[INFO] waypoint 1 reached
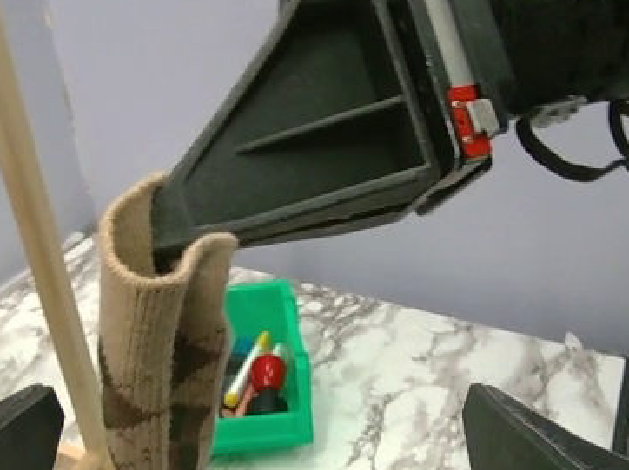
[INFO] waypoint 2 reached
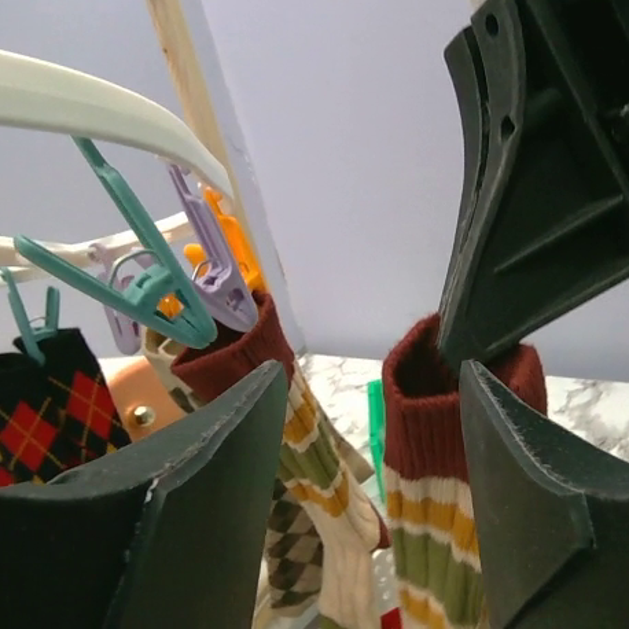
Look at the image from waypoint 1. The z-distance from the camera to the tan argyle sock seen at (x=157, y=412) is 166 millimeters.
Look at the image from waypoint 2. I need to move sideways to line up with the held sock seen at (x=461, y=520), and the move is 29 millimeters right.
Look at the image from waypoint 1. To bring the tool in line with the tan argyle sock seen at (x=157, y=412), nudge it left.
